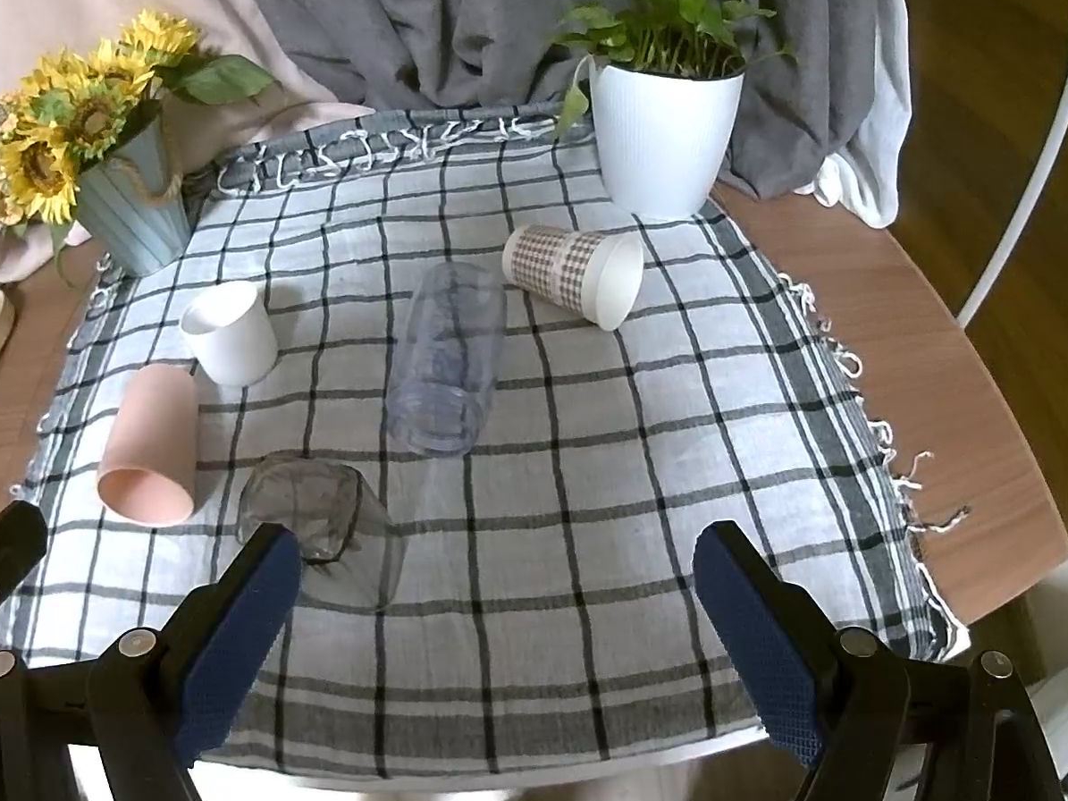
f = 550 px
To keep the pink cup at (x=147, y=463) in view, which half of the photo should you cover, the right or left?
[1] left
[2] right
[2]

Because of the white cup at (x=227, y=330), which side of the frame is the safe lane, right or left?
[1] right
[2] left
[1]

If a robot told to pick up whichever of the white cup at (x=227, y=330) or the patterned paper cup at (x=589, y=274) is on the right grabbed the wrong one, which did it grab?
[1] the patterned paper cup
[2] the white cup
[2]

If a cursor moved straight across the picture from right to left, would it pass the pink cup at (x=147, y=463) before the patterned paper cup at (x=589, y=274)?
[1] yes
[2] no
[2]

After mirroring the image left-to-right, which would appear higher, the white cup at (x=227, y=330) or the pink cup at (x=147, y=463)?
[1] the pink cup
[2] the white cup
[2]

